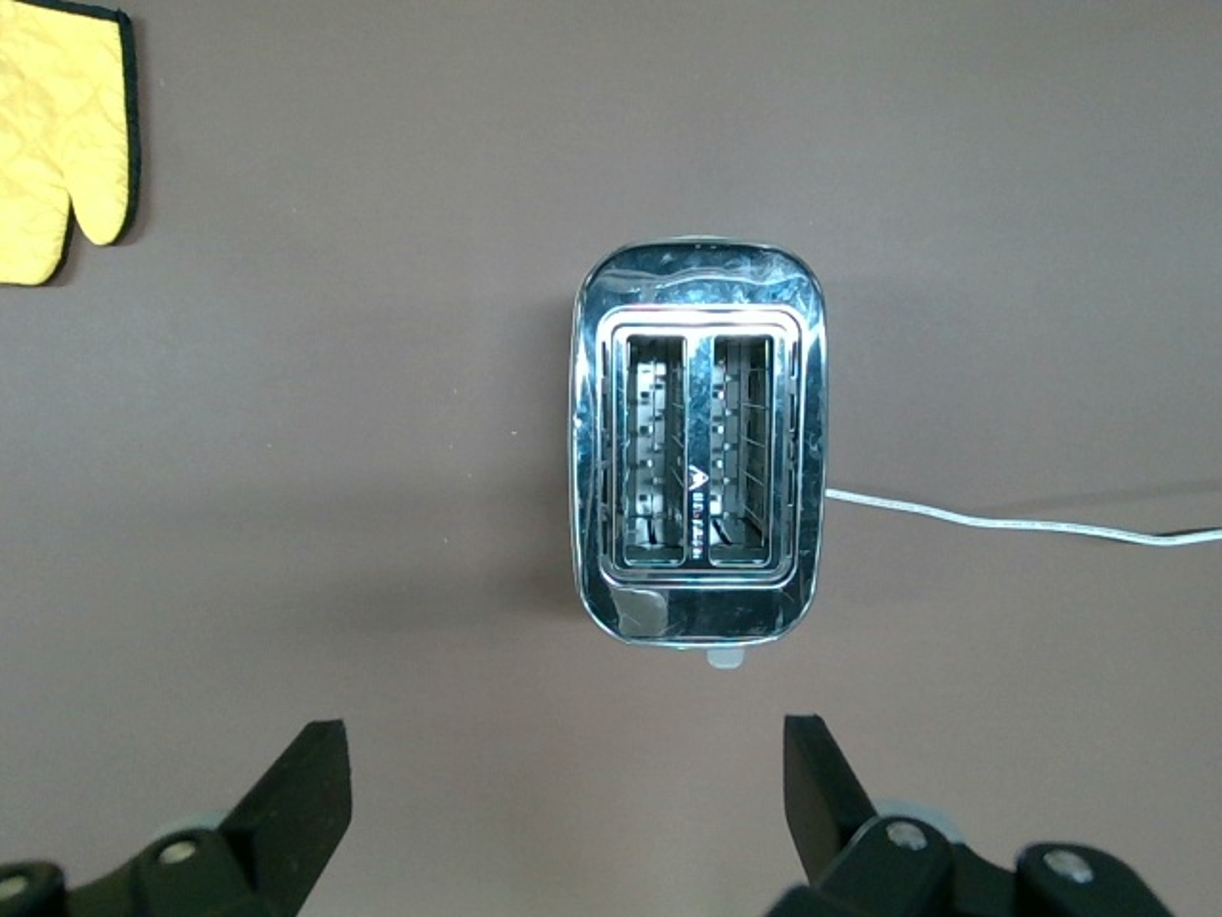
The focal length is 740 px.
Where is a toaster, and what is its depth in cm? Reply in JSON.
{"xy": [697, 459], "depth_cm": 44.2}
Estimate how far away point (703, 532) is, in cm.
45.4
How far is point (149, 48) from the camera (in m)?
0.591
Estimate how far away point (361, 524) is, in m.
0.634
